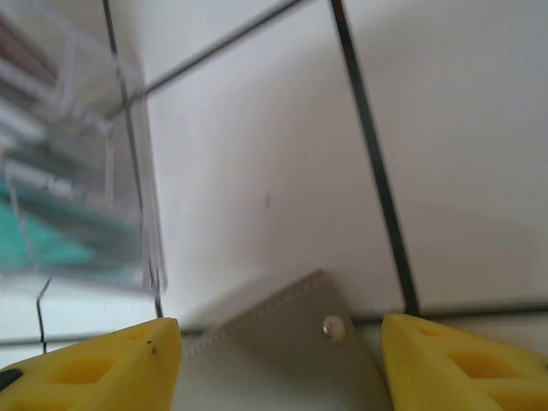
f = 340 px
how far away is the spot at pixel [431, 260] from the camera in this shot
A. 0.04 meters B. 0.06 meters C. 0.09 meters D. 0.03 meters

C

For this image, is the camera closer to the spot at pixel [545, 189] or not, when compared with the spot at pixel [281, 139]?
A. No B. Yes

B

How much more distant than the spot at pixel [395, 199] is the spot at pixel [139, 258]? Use m. A rough figure will do.

0.04 meters

Taking 0.038 meters as the threshold, is the spot at pixel [410, 100] beyond it from the camera?
A. No B. Yes

B

i need the depth for the spot at pixel [249, 343]
A. 0.06 meters B. 0.11 meters

B

Could you work out the distance between the spot at pixel [249, 343] and the spot at pixel [545, 189]?
A. 0.09 meters B. 0.20 meters C. 0.42 meters D. 0.90 meters

A

The spot at pixel [431, 260] and the spot at pixel [410, 100]: distance?
A. 0.02 meters B. 0.04 meters C. 0.20 meters D. 0.09 meters

B

